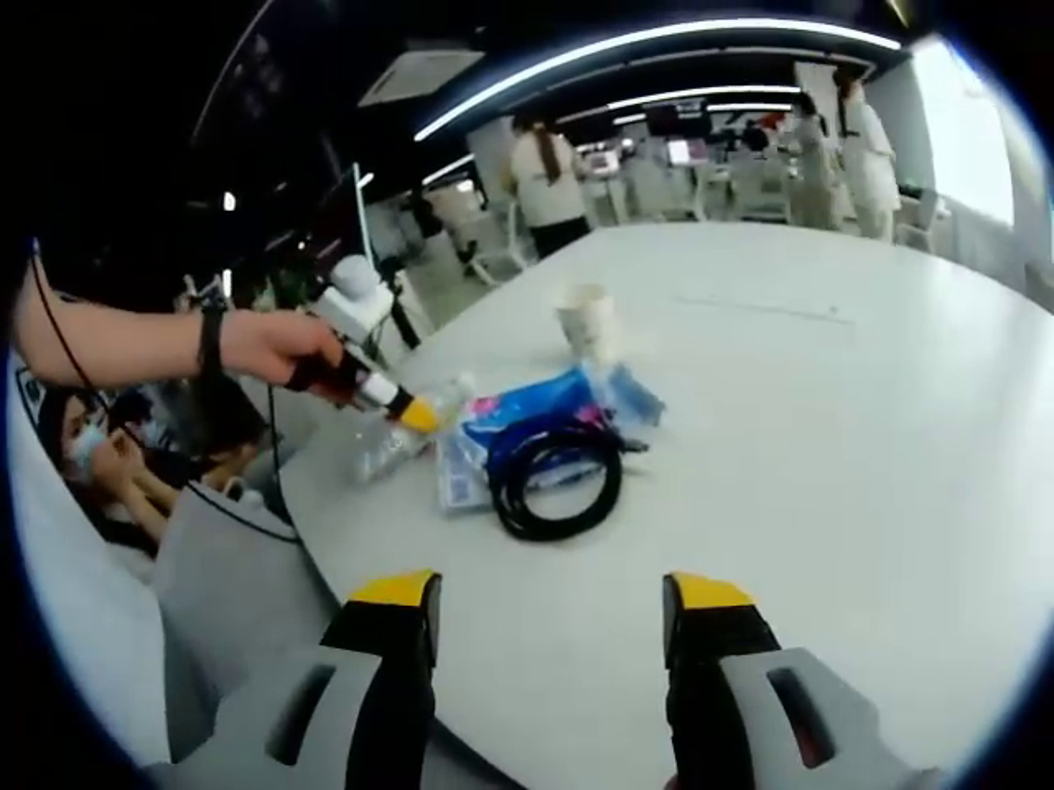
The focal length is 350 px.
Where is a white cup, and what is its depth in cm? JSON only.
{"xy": [587, 308], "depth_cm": 35.8}
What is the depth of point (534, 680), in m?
0.165
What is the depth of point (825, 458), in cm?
21.1
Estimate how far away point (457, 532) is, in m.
0.276
